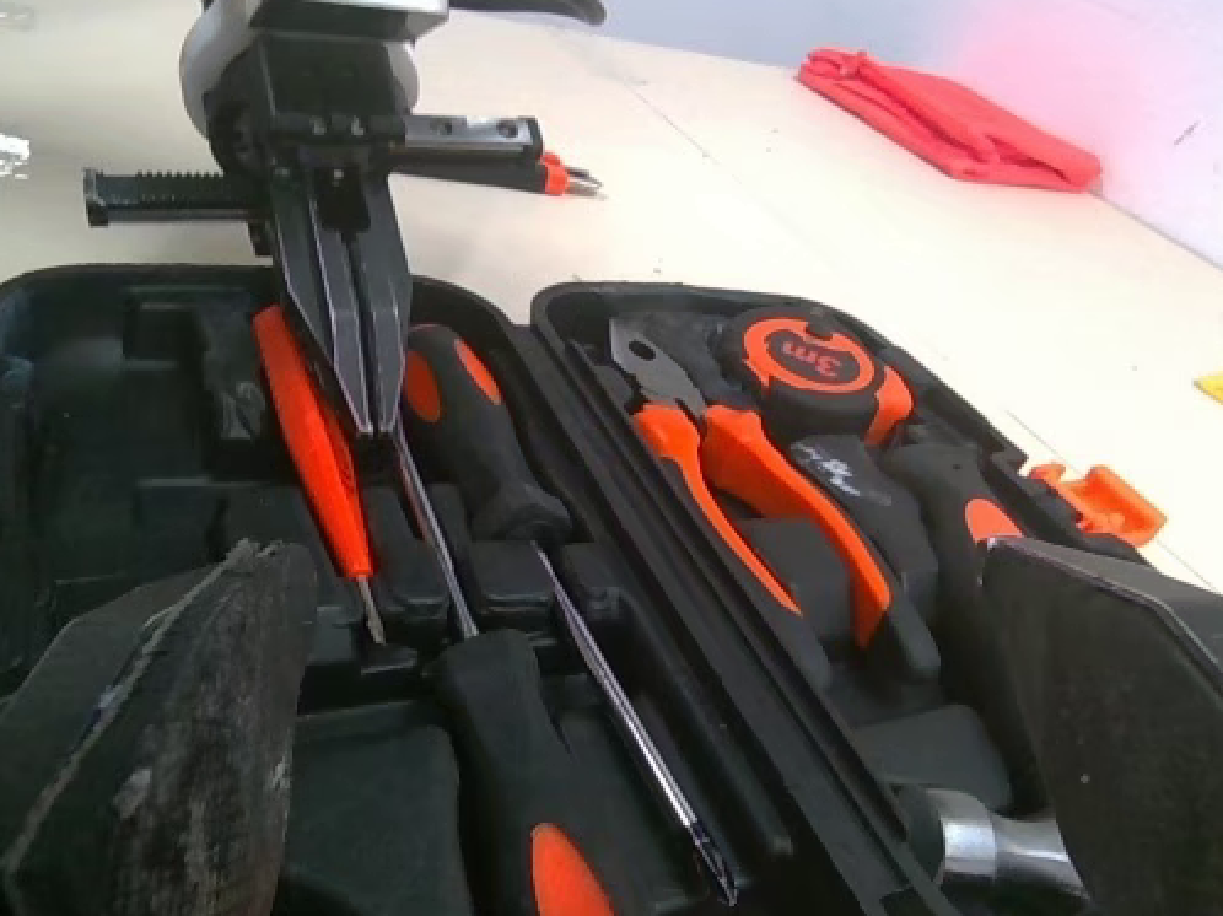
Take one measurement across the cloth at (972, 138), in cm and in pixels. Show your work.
Physical size ≈ 23.9 cm
Endpoints: (811, 54), (1077, 193)
Apparent size = √((1077 − 811)² + (193 − 54)²) = 300 px
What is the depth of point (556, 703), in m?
0.206
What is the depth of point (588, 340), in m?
0.331
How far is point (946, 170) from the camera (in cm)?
70.7
